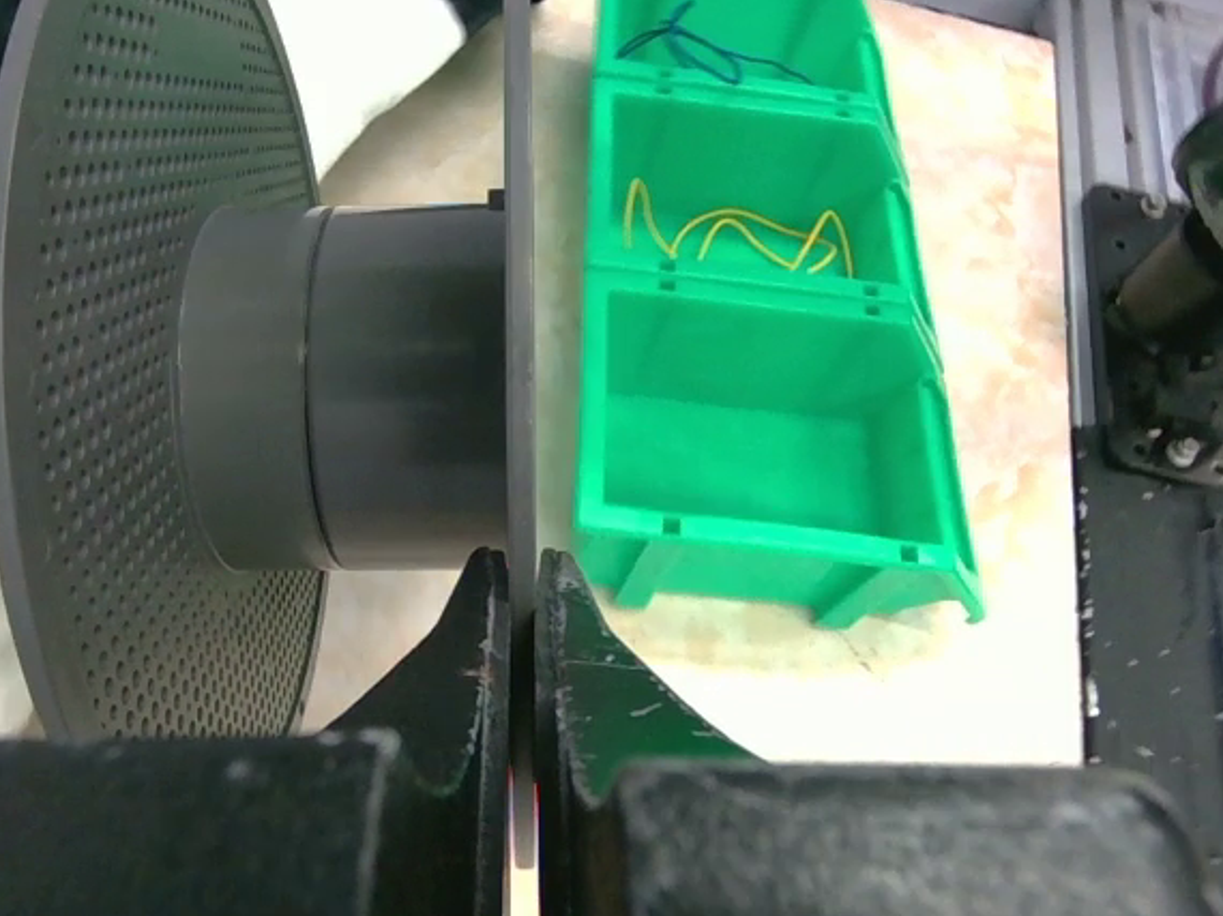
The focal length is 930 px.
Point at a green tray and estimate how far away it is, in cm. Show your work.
Location: (771, 492)
Endpoints: (777, 601), (791, 290)
Apparent size = √((791 − 777)² + (601 − 290)²) = 311 px
Physical size ≈ 13.2 cm
Depth = focal length × physical size / apparent size = 930 × 13.2 / 311 = 39.5 cm
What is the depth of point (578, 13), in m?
0.596
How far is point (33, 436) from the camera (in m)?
0.121
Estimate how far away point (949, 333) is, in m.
0.495
